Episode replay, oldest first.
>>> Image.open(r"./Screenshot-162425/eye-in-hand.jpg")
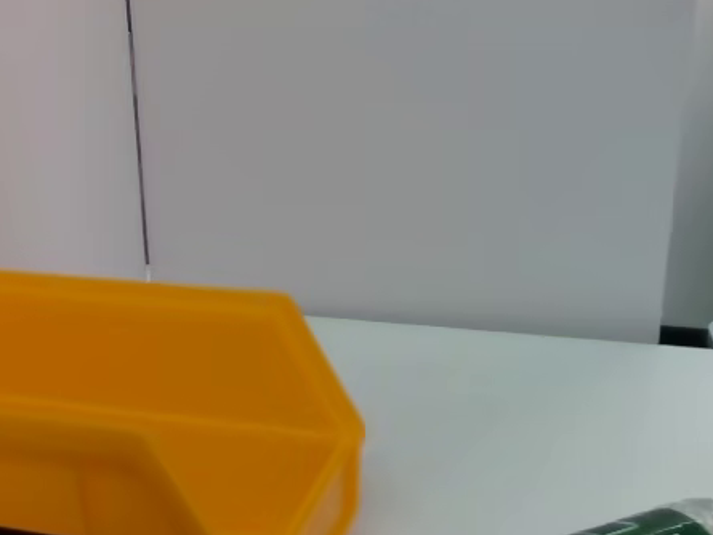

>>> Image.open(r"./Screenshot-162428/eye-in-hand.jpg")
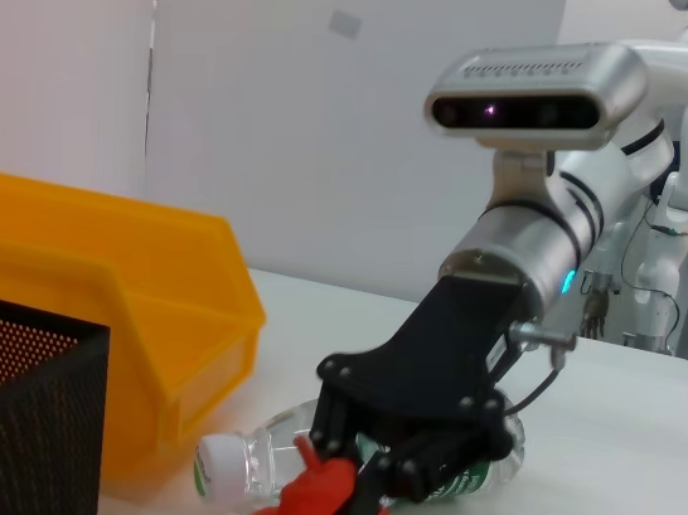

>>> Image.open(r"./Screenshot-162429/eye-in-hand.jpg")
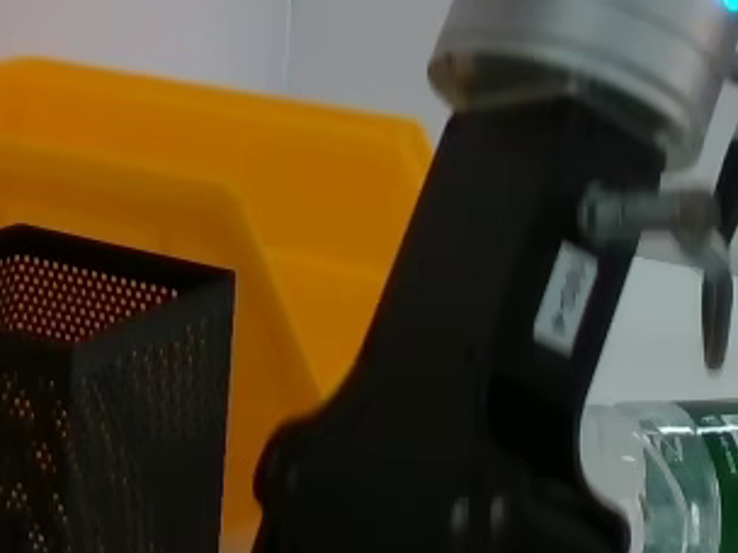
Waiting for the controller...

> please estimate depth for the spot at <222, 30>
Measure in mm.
858 mm
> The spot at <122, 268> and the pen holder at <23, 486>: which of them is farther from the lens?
The spot at <122, 268>
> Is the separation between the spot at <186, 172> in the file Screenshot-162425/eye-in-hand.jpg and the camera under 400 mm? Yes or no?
No
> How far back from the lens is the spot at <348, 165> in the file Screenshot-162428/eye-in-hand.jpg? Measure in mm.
793 mm
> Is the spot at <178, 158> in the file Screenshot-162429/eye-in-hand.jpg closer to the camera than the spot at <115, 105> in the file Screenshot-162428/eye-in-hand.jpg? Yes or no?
Yes
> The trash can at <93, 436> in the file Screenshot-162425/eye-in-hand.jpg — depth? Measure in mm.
294 mm
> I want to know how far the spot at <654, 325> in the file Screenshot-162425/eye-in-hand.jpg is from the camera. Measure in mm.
731 mm
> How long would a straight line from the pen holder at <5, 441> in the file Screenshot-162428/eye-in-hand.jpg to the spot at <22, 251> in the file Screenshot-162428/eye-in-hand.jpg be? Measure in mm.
130 mm
